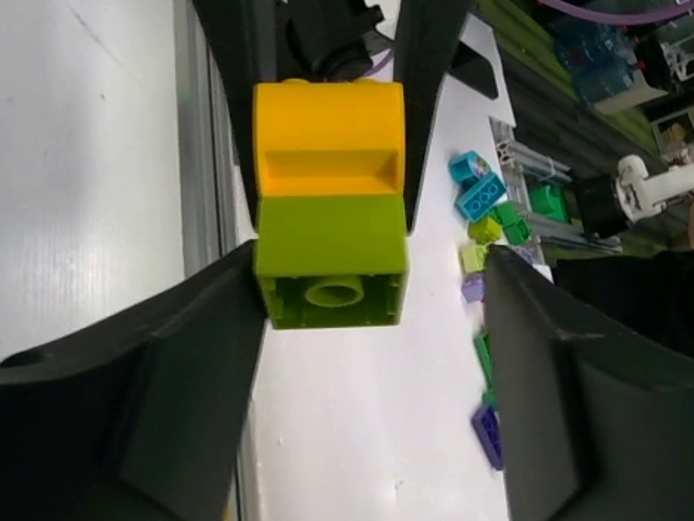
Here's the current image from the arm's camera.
Distance from the fingertips to the lime green brick @ (x=329, y=267): 1.1 inches.
